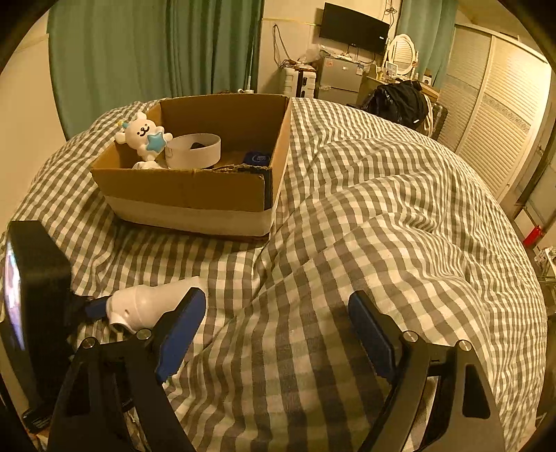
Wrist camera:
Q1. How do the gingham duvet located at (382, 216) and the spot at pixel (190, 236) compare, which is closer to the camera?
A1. The gingham duvet located at (382, 216)

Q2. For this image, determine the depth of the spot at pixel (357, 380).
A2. 79mm

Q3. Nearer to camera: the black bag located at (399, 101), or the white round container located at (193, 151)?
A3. The white round container

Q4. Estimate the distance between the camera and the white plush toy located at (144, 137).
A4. 211mm

